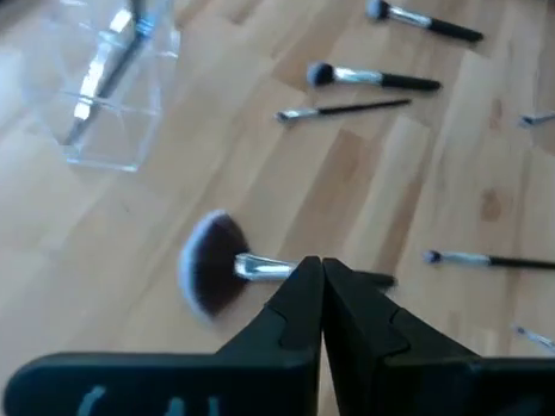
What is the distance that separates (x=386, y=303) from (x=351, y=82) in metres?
0.345

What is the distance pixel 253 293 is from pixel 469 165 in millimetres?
241

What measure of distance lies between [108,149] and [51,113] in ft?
0.184

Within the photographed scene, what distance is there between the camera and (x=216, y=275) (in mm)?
271

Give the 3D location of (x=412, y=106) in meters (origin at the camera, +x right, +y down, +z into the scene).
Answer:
(0.136, -0.102, 0.385)

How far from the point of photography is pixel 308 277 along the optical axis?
0.090 m

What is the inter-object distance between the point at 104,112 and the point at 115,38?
86 mm

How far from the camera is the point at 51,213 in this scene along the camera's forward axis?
0.280 metres

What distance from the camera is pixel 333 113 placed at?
36.3cm

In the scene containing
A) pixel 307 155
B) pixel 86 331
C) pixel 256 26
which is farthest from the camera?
pixel 256 26

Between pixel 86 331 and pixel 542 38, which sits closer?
pixel 86 331

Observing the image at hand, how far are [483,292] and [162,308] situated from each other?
247 mm

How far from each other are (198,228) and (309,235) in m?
0.085

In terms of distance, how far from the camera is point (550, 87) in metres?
0.436

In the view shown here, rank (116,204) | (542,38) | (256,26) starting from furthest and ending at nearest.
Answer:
(542,38) → (256,26) → (116,204)

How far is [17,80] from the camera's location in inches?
12.77

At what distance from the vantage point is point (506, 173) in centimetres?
36.5

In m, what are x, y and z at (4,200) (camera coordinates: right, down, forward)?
(-0.193, -0.005, 0.278)

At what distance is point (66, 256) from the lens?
0.268 m

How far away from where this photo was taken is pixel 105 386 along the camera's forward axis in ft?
0.115

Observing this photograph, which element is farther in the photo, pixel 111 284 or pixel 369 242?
pixel 369 242

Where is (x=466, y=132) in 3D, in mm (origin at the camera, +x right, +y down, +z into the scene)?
(189, -76, 381)

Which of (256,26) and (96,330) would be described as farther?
(256,26)
